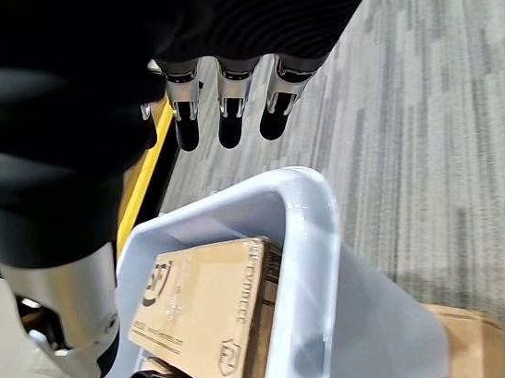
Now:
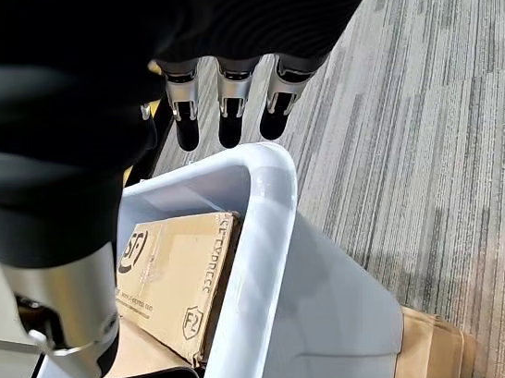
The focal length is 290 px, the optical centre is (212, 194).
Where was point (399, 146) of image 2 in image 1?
[409, 152]
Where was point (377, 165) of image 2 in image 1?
[390, 173]
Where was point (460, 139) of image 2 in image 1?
[470, 138]
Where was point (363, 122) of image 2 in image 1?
[368, 134]
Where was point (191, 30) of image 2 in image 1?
on the gripper
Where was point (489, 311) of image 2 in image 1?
out of view
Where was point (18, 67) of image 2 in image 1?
on the gripper
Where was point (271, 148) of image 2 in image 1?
moved
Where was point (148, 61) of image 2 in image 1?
on the gripper
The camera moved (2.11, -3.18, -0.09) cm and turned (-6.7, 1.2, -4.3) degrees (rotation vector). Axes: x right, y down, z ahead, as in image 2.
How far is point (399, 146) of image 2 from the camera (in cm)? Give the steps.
Match in image 1: (409, 152)
Lens distortion: small
Corrected for the turn = (409, 152) rotated by (6.7, -1.2, 4.3) degrees = (408, 132)
Shift in y = 132 − 146 = -14 px
Pixels from centre = 132 − 194 = -62 px
Depth = (focal length × move down − pixels from centre × move ahead) ÷ shift = (290 × (-3.18) − (-62) × (-0.09)) ÷ (-14) = (-922.2 − 5.58) ÷ (-14) = -927.78 ÷ (-14) = 66.3 cm
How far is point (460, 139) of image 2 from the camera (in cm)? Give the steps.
Match in image 1: (470, 138)
Lens distortion: small
Corrected for the turn = (470, 138) rotated by (6.7, -1.2, 4.3) degrees = (470, 123)
Shift in y = 123 − 139 = -16 px
Pixels from centre = 123 − 194 = -71 px
Depth = (focal length × move down − pixels from centre × move ahead) ÷ shift = (290 × (-3.18) − (-71) × (-0.09)) ÷ (-16) = (-922.2 − 6.39) ÷ (-16) = -928.59 ÷ (-16) = 58.0 cm
